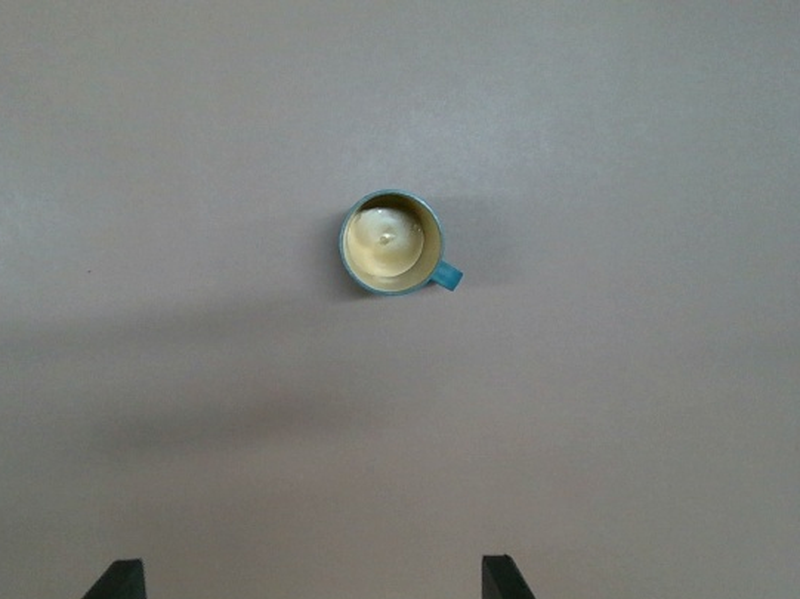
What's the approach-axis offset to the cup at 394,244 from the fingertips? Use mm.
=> 394
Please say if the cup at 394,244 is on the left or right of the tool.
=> right
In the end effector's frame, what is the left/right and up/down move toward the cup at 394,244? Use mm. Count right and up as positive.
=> (52, 121)
